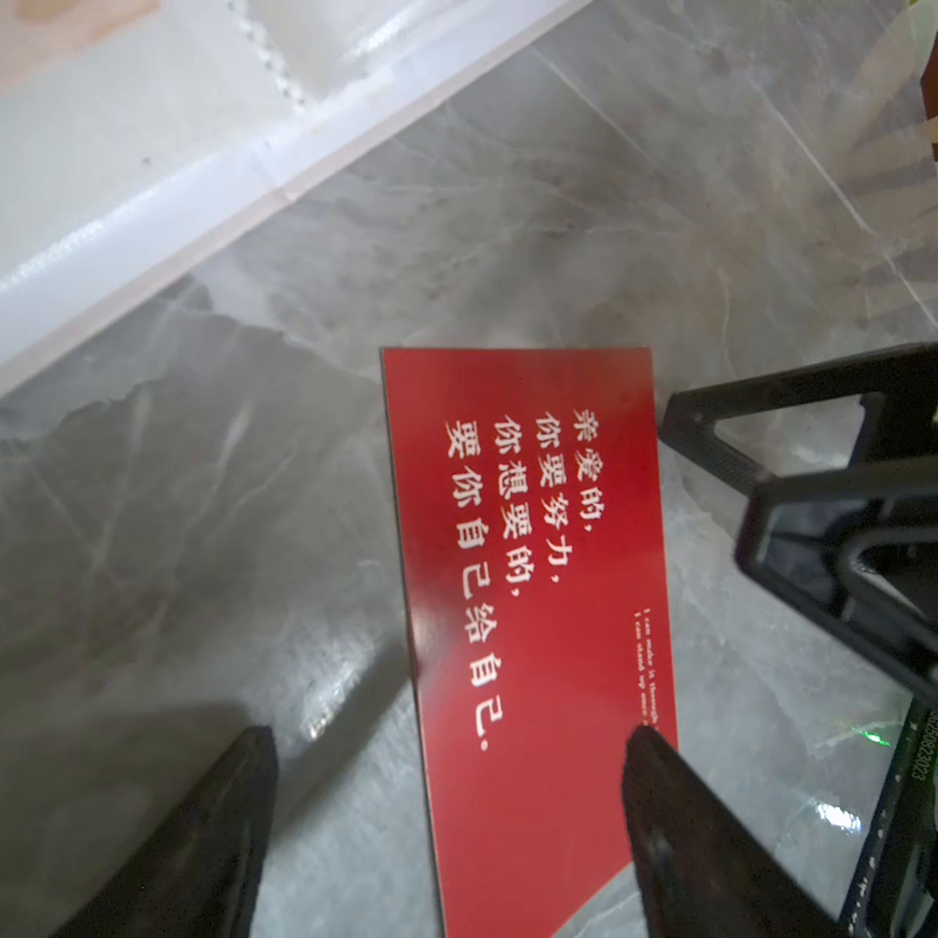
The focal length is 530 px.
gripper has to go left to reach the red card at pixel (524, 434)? no
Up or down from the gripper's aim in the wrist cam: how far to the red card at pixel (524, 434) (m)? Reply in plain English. The red card at pixel (524, 434) is 0.032 m up.
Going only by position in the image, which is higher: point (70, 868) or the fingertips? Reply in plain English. The fingertips are higher in the image.
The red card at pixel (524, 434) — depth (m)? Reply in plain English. Around 0.137 m.
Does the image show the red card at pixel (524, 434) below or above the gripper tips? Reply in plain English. In the image, the red card at pixel (524, 434) is above the gripper tips.
